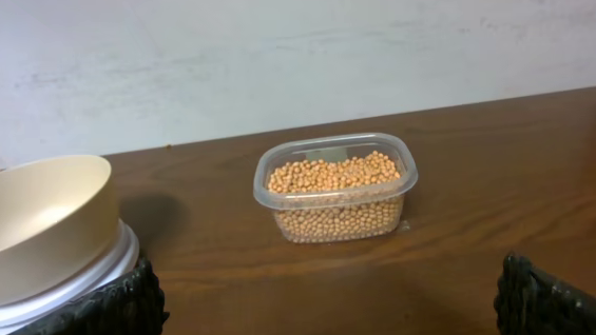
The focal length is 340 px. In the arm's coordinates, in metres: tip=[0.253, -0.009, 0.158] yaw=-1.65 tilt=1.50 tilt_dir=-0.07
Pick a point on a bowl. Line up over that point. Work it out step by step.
Bowl: pixel (54, 205)
Going straight down, the gripper lands: below the image
Offset right in the image ≈ -0.313 m
Offset up in the image ≈ 0.243 m
Image right, in the arm's axes = (cos(yaw), sin(yaw)) = (cos(-1.65), sin(-1.65)) = (-0.079, -0.997)
Image up, in the arm's axes = (-sin(yaw), cos(yaw)) = (0.997, -0.079)
Move = offset right × image right + offset up × image up = -0.313 × (-0.079, -0.997) + 0.243 × (0.997, -0.079) = (0.267, 0.293) m
New position = tip + move = (0.253, -0.009) + (0.267, 0.293) = (0.520, 0.284) m
Distance to move = √(0.267² + 0.293²) = 0.396 m
Lined up to begin with (within 0.02 m)? 0.396 ≥ 0.02, so no
